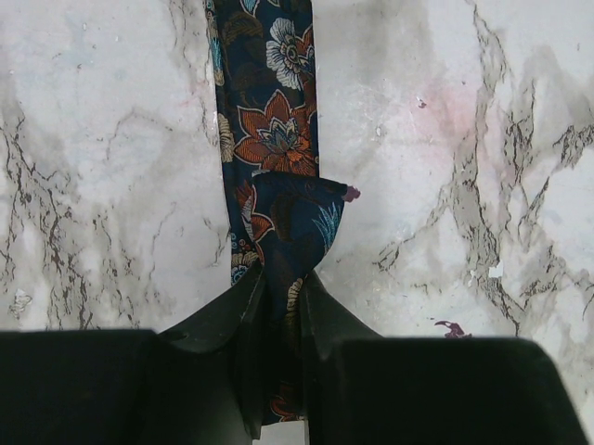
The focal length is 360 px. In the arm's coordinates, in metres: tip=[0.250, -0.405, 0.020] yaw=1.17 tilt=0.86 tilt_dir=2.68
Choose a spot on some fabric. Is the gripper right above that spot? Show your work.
Fabric: pixel (285, 210)
Spot straight below the gripper: (283, 272)
Gap right in the picture ≈ -0.001 m
Gap up in the picture ≈ 0.025 m
Picture right, in the arm's axes = (cos(yaw), sin(yaw)) = (cos(1.17), sin(1.17)) = (0.390, 0.921)
Picture up, in the arm's axes = (-sin(yaw), cos(yaw)) = (-0.921, 0.390)
Move = gap right × picture right + gap up × picture up = -0.001 × (0.390, 0.921) + 0.025 × (-0.921, 0.390) = (-0.023, 0.009) m
New position = tip + move = (0.250, -0.405) + (-0.023, 0.009) = (0.227, -0.396) m
Length of the move = √((-0.023)² + 0.009²) = 0.025 m
Lined up (within 0.02 m)? 0.025 ≥ 0.02, so no
